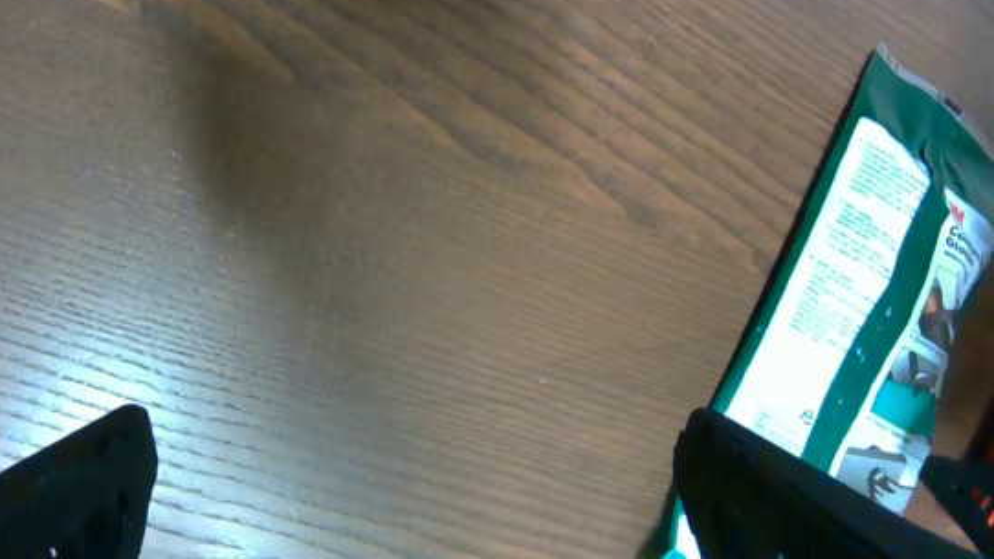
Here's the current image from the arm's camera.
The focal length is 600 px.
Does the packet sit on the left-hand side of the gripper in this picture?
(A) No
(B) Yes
(A) No
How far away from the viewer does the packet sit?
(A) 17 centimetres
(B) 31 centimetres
(B) 31 centimetres
